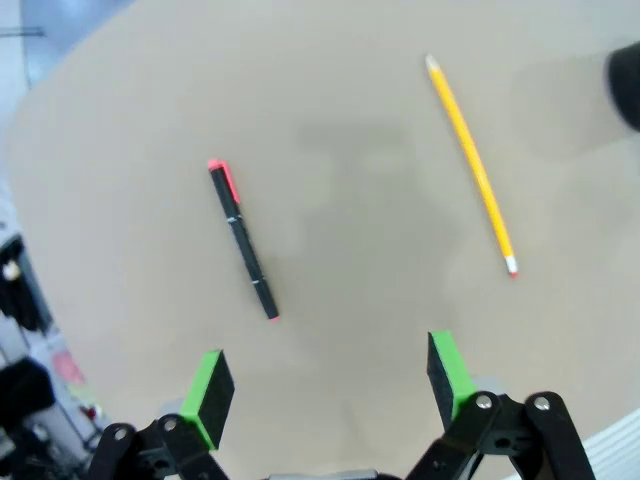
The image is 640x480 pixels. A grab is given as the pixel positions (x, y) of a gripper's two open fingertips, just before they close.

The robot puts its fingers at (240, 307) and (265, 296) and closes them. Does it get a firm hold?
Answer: No

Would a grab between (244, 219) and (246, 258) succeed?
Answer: No

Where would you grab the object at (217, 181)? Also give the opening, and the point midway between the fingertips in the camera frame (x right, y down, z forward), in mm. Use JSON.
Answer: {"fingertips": [[228, 246], [262, 232]], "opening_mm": 31, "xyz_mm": [-61, -6, 283]}

